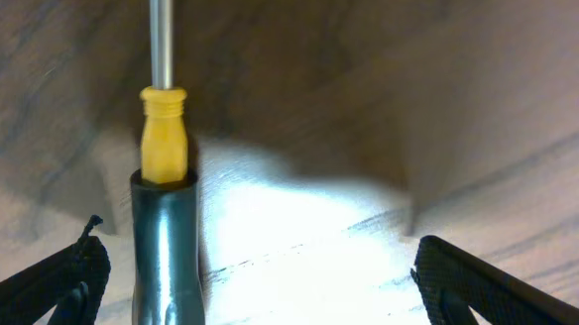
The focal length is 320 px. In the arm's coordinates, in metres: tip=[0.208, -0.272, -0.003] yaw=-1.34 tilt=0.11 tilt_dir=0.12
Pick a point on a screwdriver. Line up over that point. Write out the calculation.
Screwdriver: pixel (168, 304)
Spot straight below the gripper: (258, 243)
Offset right in the image ≈ -0.026 m
Offset up in the image ≈ -0.008 m
Image right, in the arm's axes = (cos(yaw), sin(yaw)) = (cos(-1.34), sin(-1.34)) = (0.229, -0.973)
Image up, in the arm's axes = (-sin(yaw), cos(yaw)) = (0.973, 0.229)
Move = offset right * image right + offset up * image up = -0.026 * (0.229, -0.973) + (-0.008) * (0.973, 0.229) = (-0.014, 0.023) m
Target = tip + move = (0.208, -0.272) + (-0.014, 0.023) = (0.194, -0.249) m
Distance to move = sqrt((-0.014)^2 + 0.023^2) = 0.027 m
Lined up before moving (within 0.02 m)? 0.027 >= 0.02, so no
